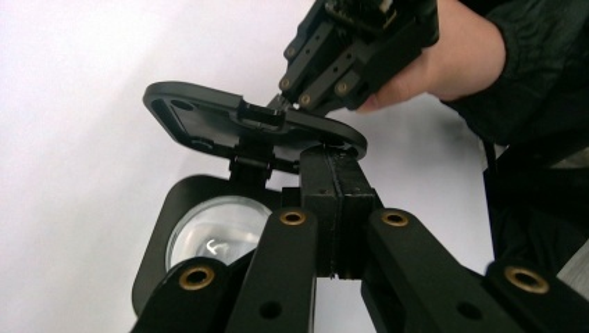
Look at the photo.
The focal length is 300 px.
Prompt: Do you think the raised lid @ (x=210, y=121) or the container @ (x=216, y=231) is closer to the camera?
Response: raised lid

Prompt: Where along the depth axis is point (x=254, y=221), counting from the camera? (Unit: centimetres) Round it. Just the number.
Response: 15

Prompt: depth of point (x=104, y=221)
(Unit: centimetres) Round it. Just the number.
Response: 21

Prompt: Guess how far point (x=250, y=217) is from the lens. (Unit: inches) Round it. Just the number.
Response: 6

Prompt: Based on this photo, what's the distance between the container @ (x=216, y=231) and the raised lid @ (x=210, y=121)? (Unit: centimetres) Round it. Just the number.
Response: 6

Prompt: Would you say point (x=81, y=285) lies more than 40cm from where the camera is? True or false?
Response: False.

